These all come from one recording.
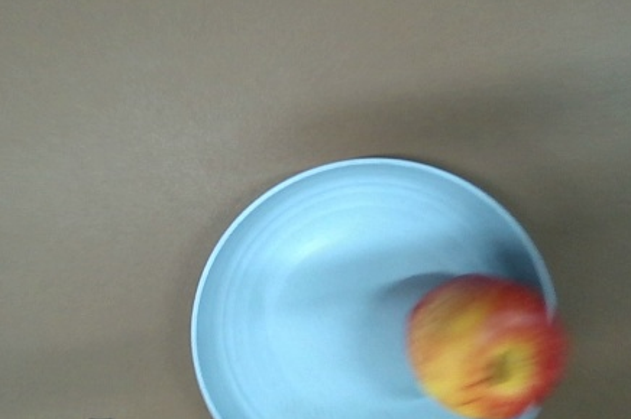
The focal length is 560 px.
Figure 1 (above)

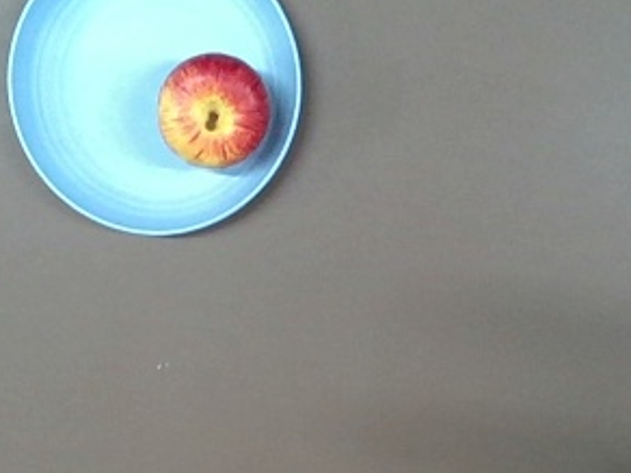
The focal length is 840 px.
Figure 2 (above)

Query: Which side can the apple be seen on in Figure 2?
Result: left
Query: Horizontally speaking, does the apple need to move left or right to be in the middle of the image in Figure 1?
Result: left
